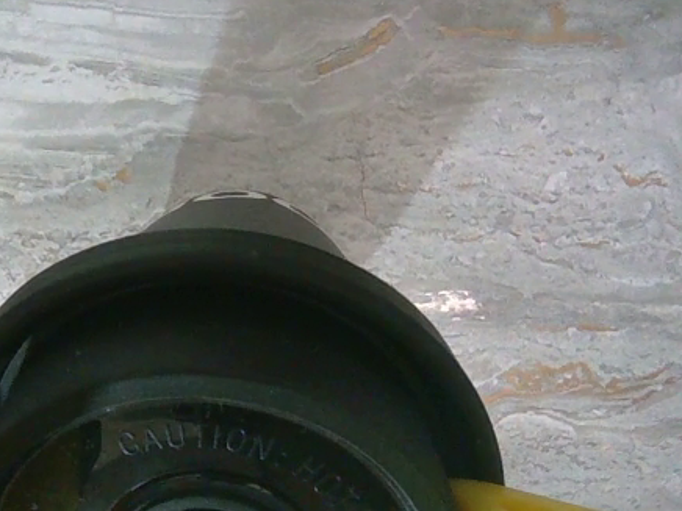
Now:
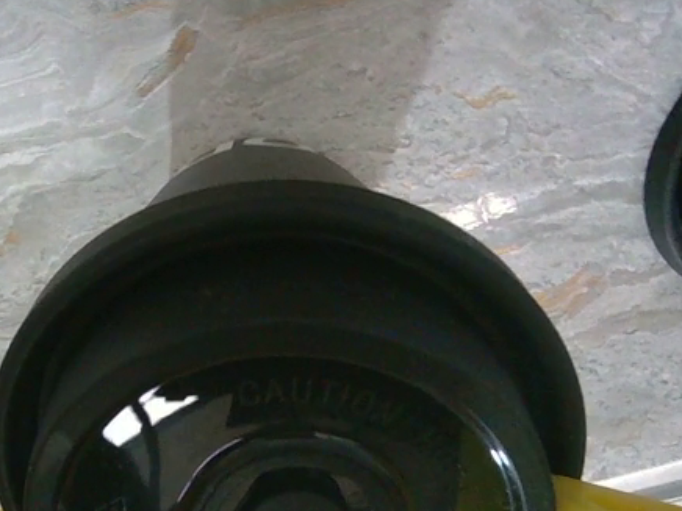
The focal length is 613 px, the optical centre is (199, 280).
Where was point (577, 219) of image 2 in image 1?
[678, 318]
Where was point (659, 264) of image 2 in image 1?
out of view
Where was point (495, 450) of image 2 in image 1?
moved
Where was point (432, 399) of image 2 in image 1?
on the gripper
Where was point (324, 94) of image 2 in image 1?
[495, 128]
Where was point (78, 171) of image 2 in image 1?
[223, 127]
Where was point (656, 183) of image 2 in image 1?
out of view
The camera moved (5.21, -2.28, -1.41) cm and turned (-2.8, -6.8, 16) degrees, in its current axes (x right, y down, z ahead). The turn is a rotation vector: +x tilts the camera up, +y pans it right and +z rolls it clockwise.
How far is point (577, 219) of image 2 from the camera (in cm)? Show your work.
Same point in image 1: (678, 318)
Lens distortion: too large to triangulate
Depth ≈ 18.2 cm
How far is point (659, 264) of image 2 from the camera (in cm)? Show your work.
Same point in image 1: out of view, so can't triangulate
Depth ≈ 18.5 cm
